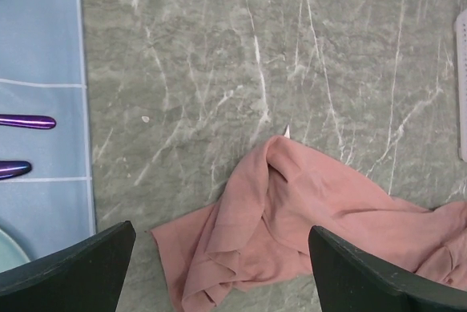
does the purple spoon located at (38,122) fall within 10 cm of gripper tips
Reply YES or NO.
NO.
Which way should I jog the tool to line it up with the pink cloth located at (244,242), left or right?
It's right for the pink cloth located at (244,242).
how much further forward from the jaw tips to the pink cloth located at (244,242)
Still 8.4 cm.
